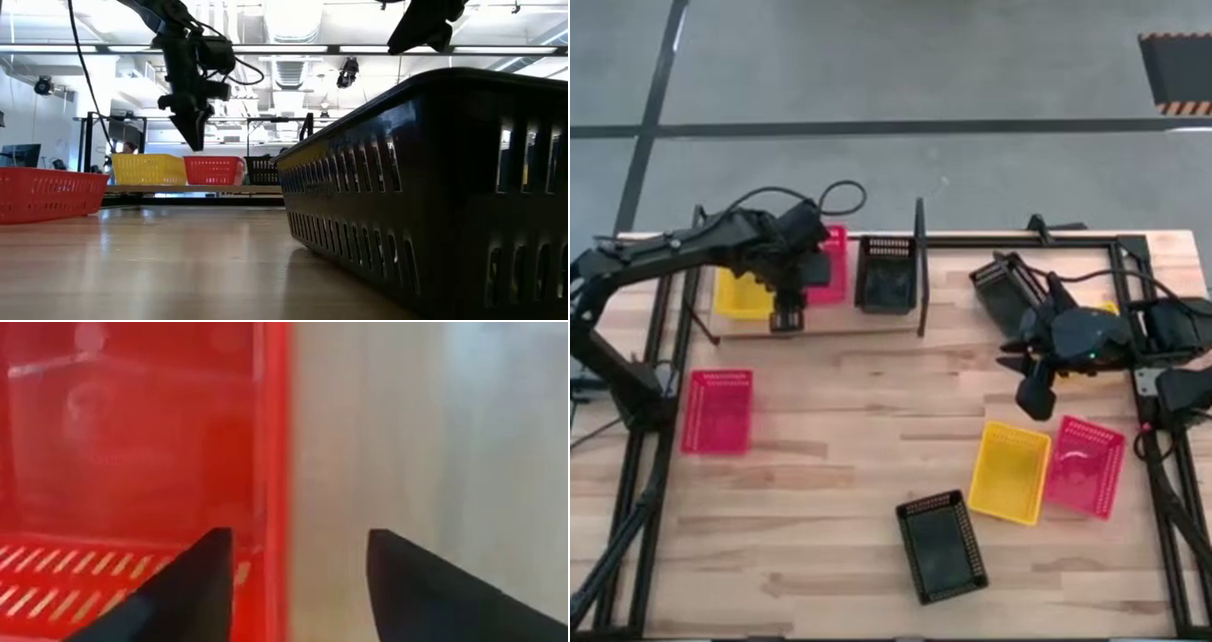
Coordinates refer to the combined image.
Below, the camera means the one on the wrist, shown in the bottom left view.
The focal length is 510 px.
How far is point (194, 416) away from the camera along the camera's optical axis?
0.235 metres

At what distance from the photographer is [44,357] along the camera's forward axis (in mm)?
240

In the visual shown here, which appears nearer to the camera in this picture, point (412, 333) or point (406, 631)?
point (406, 631)

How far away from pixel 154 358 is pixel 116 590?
0.347 feet

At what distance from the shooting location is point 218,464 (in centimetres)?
23.8

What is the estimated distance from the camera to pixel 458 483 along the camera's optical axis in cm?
26.8

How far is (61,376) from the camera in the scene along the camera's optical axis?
0.790ft

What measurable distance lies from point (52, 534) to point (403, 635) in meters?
0.215

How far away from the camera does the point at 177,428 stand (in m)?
0.237

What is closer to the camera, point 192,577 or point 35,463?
point 192,577

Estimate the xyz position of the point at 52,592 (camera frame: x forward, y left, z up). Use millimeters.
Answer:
(214, 99, -47)

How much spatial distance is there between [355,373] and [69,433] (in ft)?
0.460

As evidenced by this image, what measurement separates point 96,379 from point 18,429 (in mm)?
50

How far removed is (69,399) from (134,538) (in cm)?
7.5

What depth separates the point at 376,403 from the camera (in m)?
0.224

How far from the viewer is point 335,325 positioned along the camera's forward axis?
221 mm

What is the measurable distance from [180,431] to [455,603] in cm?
18.5

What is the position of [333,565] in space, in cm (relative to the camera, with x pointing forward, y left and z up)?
(24.1, -2.3, -3.9)

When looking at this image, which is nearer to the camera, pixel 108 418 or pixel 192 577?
pixel 192 577

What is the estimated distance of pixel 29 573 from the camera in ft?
0.748

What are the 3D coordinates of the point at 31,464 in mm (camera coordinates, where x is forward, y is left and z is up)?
(250, 128, 9)
